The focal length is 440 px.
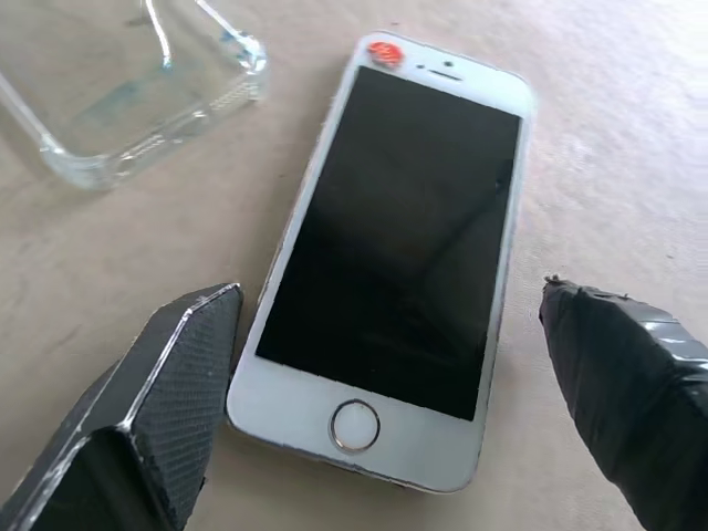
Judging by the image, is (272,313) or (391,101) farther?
(391,101)

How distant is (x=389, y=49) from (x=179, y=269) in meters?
0.088

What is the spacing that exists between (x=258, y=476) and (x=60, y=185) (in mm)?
85

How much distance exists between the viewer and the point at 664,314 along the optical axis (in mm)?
73

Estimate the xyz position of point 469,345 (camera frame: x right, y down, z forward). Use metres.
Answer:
(0.027, 0.018, 0.098)

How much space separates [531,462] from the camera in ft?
0.320

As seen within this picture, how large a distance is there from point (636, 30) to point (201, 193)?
180 mm

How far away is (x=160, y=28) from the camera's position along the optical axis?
129 millimetres

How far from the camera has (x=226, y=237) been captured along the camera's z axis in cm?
11.0

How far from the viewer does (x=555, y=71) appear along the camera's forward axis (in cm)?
15.5

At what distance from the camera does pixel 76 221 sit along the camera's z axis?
4.14 inches

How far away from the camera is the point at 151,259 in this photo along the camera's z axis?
0.344 ft

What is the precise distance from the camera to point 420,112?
0.403 feet

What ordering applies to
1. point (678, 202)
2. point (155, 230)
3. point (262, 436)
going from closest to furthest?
point (262, 436)
point (155, 230)
point (678, 202)

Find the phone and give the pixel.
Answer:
(397, 266)

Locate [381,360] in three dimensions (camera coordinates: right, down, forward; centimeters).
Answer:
(0.7, 2.1, 9.4)

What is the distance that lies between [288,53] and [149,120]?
0.047 meters

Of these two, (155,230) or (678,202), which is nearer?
(155,230)
